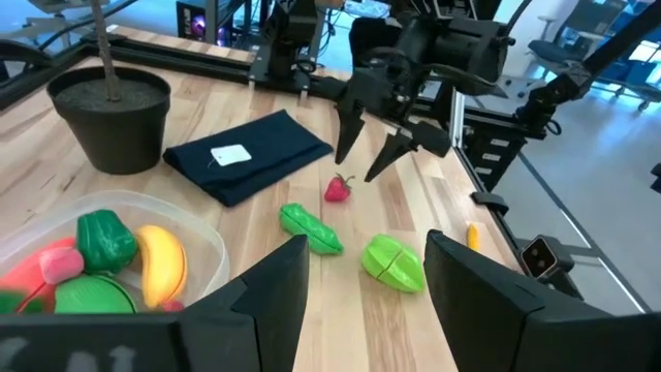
Q1. Swiping on a touchscreen showing this image from the green pepper at (300, 222) straight over to the banana at (159, 244), would the swipe go right or left? Format: JSON
A1. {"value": "left"}

Q2. Were the banana at (159, 244) and the green pepper at (300, 222) swapped, would the camera then see the banana at (159, 244) to the left or right of the green pepper at (300, 222)? Format: JSON
A2. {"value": "right"}

